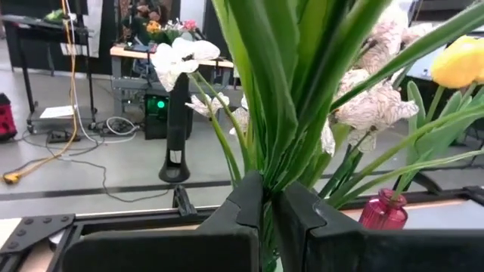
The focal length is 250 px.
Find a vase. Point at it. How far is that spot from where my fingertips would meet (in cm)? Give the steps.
Where the fingertips would meet: at (267, 181), depth ≈ 11.0 cm
Vase: at (383, 214), depth ≈ 31.9 cm
Ahead = object depth − fingertip depth = 31.9 − 11.0 = 20.9 cm
Right of the fingertips ≈ 17.2 cm
Down from the fingertips ≈ 8.1 cm
Distance = √(ahead² + right² + down²) = √(20.9² + 17.2² + 8.1²) = 28.3 cm
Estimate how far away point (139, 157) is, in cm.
229.0
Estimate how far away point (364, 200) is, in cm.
52.3
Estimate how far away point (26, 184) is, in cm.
171.2
